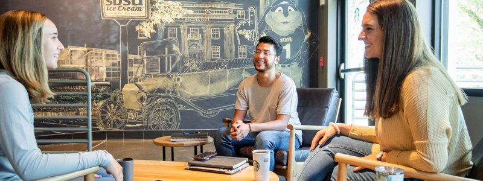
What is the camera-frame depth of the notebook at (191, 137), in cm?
306.8
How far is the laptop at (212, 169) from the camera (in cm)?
195.9
